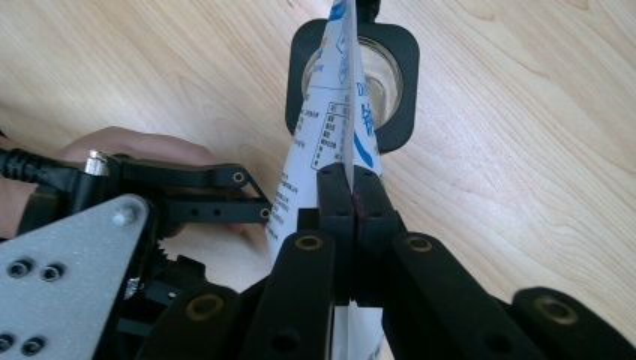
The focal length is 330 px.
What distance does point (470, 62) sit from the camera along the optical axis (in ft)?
0.87

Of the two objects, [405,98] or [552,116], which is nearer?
[405,98]

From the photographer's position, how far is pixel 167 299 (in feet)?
0.50

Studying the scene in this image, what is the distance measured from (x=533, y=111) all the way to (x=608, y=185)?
0.09 metres

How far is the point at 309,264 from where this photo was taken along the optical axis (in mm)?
66

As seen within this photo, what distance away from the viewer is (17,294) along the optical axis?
0.09m

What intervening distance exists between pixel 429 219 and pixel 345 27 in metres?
0.19

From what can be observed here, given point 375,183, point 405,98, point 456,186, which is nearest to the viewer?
point 375,183

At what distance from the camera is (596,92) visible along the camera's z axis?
266mm

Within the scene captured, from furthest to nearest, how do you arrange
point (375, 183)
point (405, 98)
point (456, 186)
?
point (456, 186) → point (405, 98) → point (375, 183)

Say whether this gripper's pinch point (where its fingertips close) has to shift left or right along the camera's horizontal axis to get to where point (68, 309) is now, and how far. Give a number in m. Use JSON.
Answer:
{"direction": "left", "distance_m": 0.082}

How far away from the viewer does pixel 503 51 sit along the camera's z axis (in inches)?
10.49

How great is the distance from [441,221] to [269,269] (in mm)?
146

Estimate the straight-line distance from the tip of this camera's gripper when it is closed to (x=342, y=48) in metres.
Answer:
0.06

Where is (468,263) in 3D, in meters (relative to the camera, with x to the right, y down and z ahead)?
(0.124, 0.068, 0.266)

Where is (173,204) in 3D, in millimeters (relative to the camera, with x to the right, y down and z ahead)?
(-65, 11, 148)

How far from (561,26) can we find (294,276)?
324mm

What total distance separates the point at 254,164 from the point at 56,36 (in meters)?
0.20

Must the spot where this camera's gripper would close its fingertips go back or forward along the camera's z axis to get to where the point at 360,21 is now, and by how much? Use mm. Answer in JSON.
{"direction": "forward", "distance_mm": 72}

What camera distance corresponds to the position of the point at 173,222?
151 millimetres

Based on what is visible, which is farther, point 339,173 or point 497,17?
point 497,17

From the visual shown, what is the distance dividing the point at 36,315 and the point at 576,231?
341mm

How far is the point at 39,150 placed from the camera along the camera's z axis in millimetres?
268

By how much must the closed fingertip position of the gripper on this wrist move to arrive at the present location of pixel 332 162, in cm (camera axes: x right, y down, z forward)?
(-0.3, -1.3, 1.2)

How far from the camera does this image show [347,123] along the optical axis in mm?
120

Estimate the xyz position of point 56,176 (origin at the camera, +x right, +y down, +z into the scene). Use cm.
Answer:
(-9.0, -0.1, 11.1)

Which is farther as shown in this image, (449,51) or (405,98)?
(449,51)
